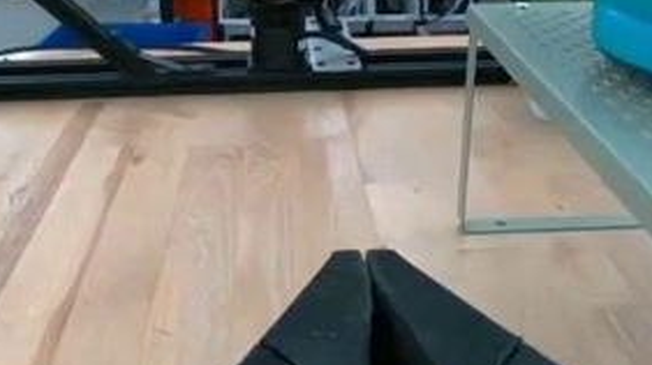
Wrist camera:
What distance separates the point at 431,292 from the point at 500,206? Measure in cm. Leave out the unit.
46.3
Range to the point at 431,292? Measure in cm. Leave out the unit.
9.0
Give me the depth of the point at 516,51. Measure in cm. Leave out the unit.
35.5
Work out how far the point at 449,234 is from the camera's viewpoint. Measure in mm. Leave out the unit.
504
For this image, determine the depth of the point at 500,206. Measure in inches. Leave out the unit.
21.2
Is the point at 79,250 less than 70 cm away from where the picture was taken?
yep
